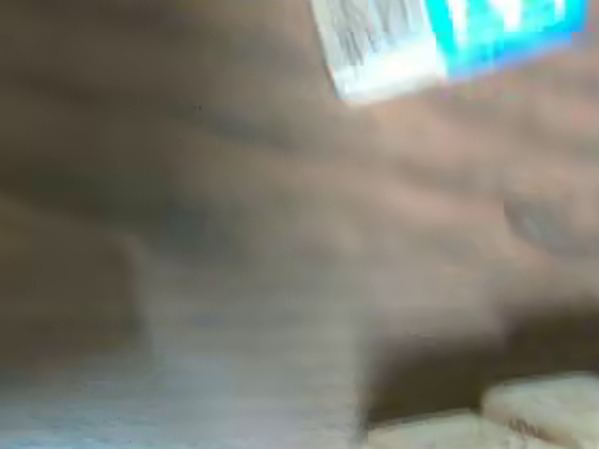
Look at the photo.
Operator: Quick one: depth of the surface at (418,149)?
[A] 5.7 inches [B] 1.5 inches [C] 0.7 inches [D] 2.9 inches
Robot: [A] 5.7 inches
Operator: I need the actual distance from the surface at (343,299) to the surface at (418,149), not the on-screen one.
[A] 0.7 inches [B] 1.3 inches
Robot: [B] 1.3 inches
Operator: Tell me if the surface at (343,299) is farther away than the surface at (587,130).
[A] No [B] Yes
Robot: [A] No
Operator: The surface at (147,217) is how far from the camera?
[A] 9.5 inches [B] 4.7 inches
Robot: [B] 4.7 inches
